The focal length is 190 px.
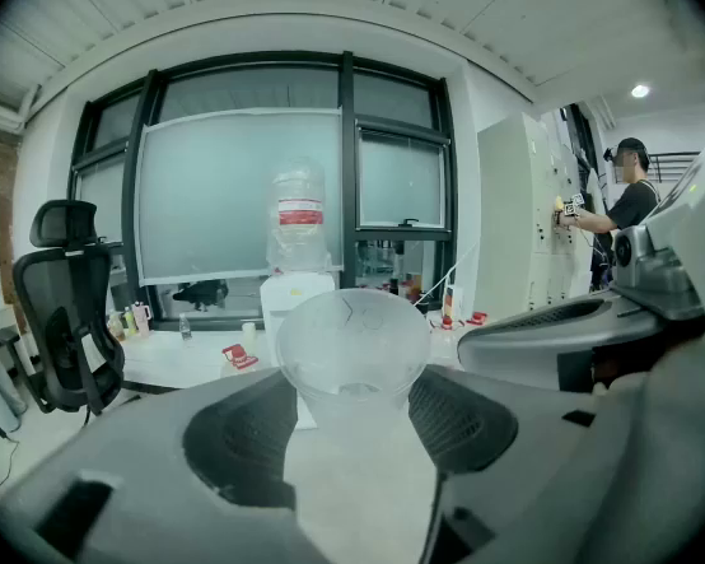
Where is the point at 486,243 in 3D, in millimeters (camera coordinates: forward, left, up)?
(1203, -970, 269)

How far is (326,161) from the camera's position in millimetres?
1185

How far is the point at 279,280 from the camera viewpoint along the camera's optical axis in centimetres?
74.7

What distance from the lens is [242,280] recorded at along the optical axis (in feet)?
4.448

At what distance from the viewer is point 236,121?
0.966 m

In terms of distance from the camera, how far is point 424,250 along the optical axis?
6.054ft

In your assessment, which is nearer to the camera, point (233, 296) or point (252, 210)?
point (252, 210)

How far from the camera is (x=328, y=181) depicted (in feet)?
4.013

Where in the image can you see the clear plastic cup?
(353, 345)

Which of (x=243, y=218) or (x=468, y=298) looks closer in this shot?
(x=243, y=218)

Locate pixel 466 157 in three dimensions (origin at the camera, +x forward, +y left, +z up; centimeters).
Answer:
(122.3, -91.1, 98.9)

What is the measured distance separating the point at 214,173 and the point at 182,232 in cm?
46.1

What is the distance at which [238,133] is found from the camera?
99.4 centimetres

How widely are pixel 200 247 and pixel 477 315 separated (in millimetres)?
2037

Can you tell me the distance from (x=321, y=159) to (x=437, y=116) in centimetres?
118.8

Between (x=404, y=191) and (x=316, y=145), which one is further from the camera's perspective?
(x=404, y=191)

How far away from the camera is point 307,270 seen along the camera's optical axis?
2.629ft

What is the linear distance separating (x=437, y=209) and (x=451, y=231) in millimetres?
218
